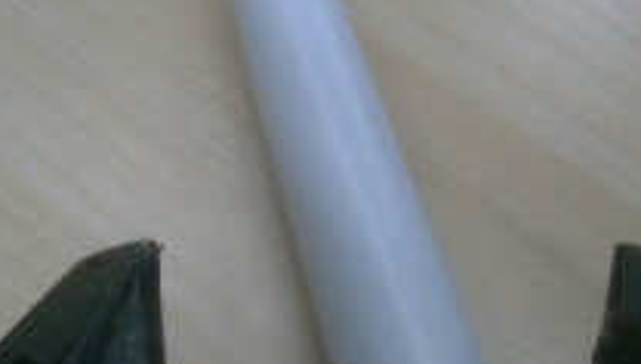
Need depth of the toothbrush handle at 362,269 from the camera.
Answer: Close to 12.0 cm.
Roughly how far is the toothbrush handle at 362,269 from the surface at 300,189 in the actual scene?
Answer: Estimated: 2.2 cm.
What depth would a depth sensor at the camera report for the surface at 300,189?
Answer: The depth is 13.2 cm.
What's the depth of the surface at 630,257 in this frame?
Answer: 8.9 cm, roughly.
